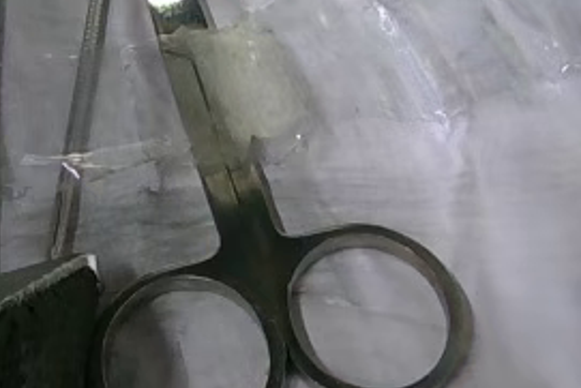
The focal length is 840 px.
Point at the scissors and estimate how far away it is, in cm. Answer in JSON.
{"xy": [258, 264], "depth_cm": 10.5}
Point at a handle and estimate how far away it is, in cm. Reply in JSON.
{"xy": [359, 236], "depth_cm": 10.8}
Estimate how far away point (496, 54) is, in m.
0.13
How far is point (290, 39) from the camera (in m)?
0.13
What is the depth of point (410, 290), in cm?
10.3
